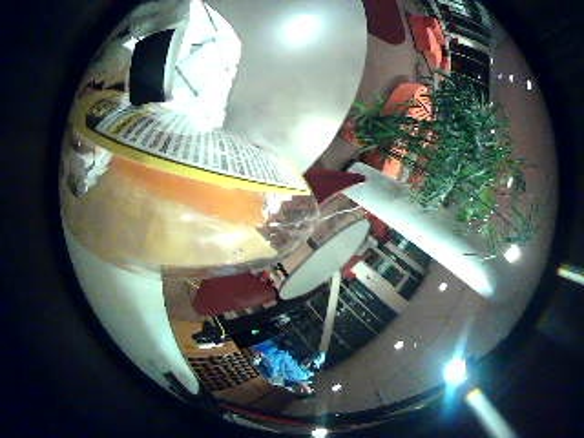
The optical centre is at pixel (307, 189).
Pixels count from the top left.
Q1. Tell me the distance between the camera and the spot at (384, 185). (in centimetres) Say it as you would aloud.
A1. One hundred forty-two centimetres.

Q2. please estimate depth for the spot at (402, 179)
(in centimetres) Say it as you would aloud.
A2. Two hundred thirty-nine centimetres.

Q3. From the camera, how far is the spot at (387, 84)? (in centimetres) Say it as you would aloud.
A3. One hundred sixty-four centimetres.

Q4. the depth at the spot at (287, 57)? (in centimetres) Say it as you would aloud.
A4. Twenty-one centimetres.

